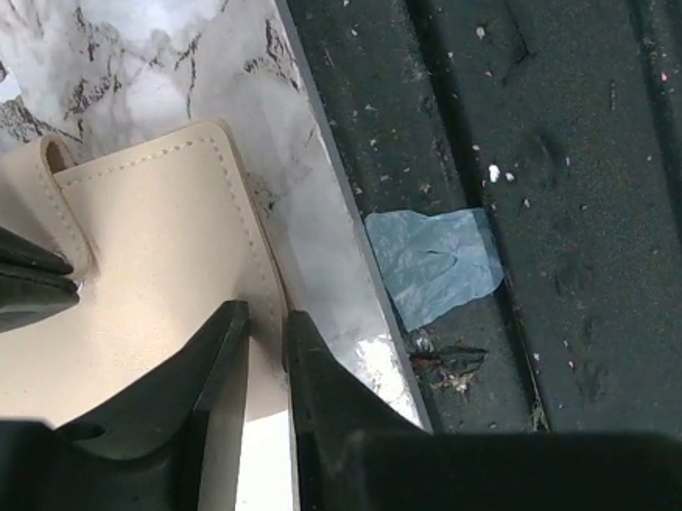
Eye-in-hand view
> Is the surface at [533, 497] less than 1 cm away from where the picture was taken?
no
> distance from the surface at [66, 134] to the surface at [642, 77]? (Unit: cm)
13.7 cm
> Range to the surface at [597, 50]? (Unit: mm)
136 mm
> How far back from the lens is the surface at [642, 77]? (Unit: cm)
13.7 cm
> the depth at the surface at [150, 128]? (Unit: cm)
14.9 cm
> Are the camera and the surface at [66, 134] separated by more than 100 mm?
yes
